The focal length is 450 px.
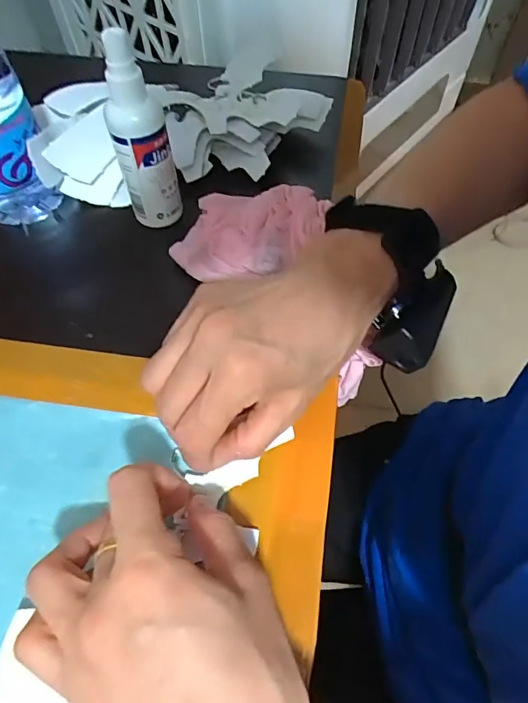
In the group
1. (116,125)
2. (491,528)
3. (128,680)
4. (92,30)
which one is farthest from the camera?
(92,30)

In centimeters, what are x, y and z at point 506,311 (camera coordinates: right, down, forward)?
(66.9, -10.9, 124.7)

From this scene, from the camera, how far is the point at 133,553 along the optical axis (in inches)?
6.66

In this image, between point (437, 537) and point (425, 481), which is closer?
point (437, 537)

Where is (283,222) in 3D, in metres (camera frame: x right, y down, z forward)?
(0.014, -0.098, 0.343)

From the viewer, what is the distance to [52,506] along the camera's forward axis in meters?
0.25

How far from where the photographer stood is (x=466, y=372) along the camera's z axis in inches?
52.26

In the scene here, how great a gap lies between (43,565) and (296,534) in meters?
0.13

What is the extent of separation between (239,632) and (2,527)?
0.17m

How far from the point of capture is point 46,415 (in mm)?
282

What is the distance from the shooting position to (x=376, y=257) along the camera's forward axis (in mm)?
244

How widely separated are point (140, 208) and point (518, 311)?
1197 millimetres

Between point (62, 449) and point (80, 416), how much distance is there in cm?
2.2

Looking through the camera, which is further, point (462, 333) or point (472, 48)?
point (462, 333)

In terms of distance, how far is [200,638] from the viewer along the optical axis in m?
0.15

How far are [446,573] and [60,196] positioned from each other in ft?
1.39

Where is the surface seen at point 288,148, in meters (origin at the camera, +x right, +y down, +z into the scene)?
(0.023, -0.190, 0.425)

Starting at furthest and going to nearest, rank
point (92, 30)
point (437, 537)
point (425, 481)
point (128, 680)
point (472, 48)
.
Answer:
point (472, 48) → point (92, 30) → point (425, 481) → point (437, 537) → point (128, 680)

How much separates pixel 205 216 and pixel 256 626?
0.28 meters

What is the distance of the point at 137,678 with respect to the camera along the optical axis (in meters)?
0.15

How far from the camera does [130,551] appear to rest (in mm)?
170

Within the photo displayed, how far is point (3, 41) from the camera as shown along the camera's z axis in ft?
2.79

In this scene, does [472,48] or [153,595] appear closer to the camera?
[153,595]
